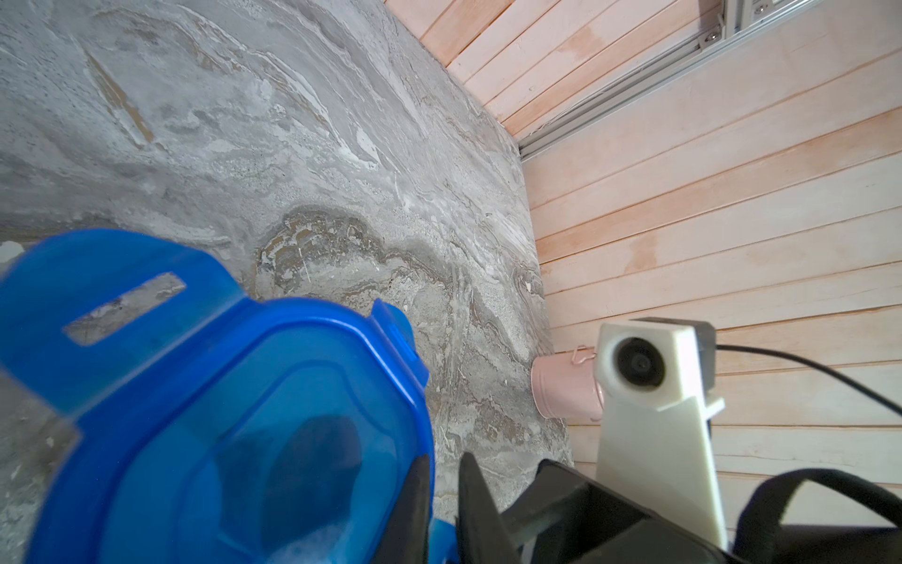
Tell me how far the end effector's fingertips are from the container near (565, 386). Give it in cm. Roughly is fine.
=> 39
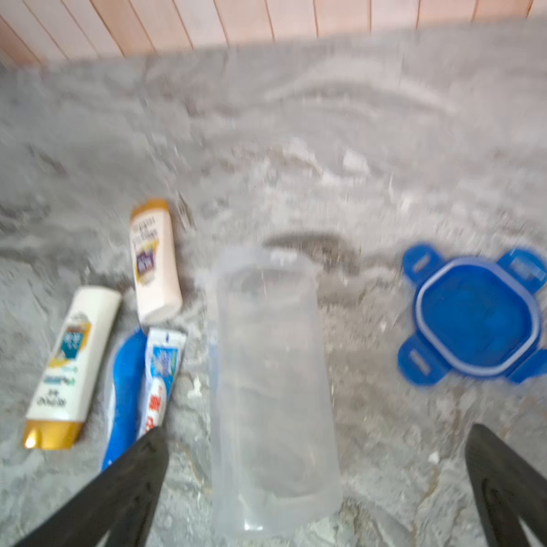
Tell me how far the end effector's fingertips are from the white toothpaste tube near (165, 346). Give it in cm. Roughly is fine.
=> 21
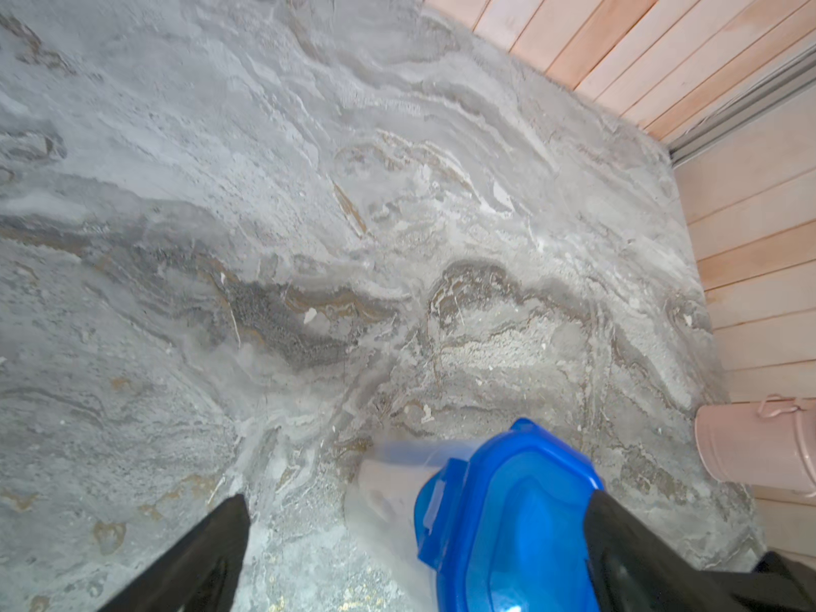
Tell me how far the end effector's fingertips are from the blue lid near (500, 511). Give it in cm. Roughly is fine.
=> 5
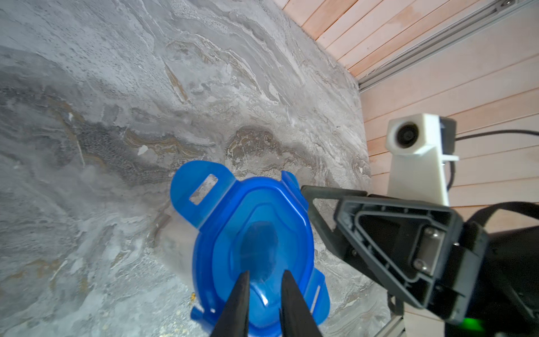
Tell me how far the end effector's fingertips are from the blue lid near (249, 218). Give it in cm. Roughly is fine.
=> 3
